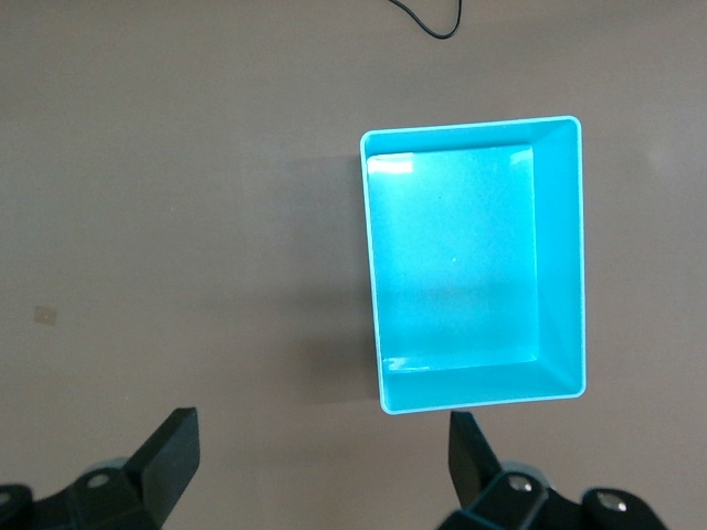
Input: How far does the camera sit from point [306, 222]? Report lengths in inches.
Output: About 22.3 inches
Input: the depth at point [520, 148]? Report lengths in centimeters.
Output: About 56.1 centimeters
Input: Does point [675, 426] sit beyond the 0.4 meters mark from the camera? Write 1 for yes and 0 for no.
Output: 1
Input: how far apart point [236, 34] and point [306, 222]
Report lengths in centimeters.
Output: About 25.5 centimeters
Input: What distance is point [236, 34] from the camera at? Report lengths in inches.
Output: About 21.4 inches
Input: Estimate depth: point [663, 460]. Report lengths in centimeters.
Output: About 60.6 centimeters
